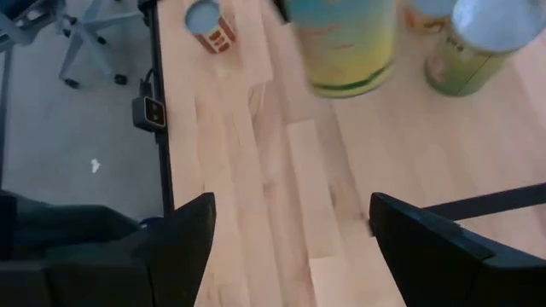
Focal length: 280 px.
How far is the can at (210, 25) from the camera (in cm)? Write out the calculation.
Actual size ≈ 5.4 cm
Endpoints: (193, 36), (224, 18)
Size in the image = √((224 − 193)² + (36 − 18)²) = 36 px
Distance = focal length × actual size / size in the image = 280 × 5.4 / 36 = 42.0 cm
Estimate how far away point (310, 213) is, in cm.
37.6
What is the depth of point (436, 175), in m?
0.30
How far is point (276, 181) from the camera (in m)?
0.40
